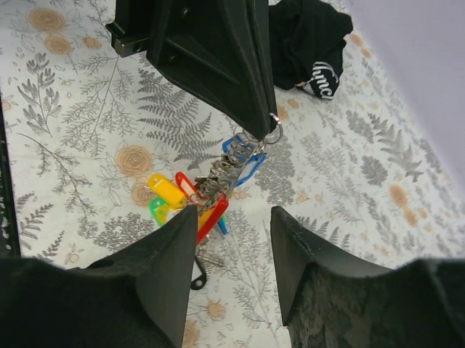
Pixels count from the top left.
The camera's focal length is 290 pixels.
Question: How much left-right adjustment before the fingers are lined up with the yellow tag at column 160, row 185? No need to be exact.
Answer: left by 3 in

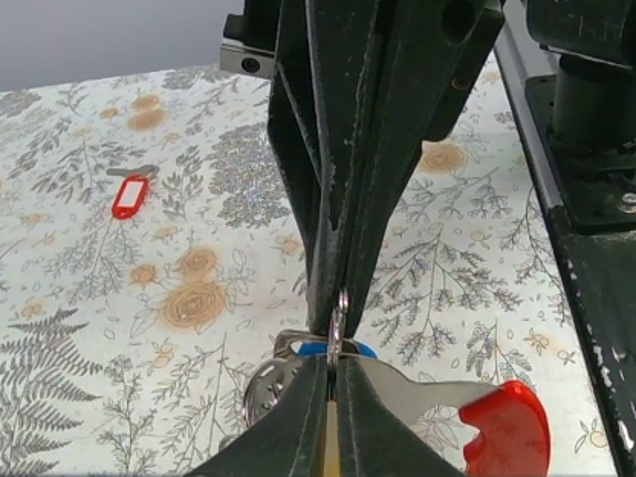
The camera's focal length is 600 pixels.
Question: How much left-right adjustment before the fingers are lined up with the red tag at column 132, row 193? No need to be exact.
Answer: left by 7 in

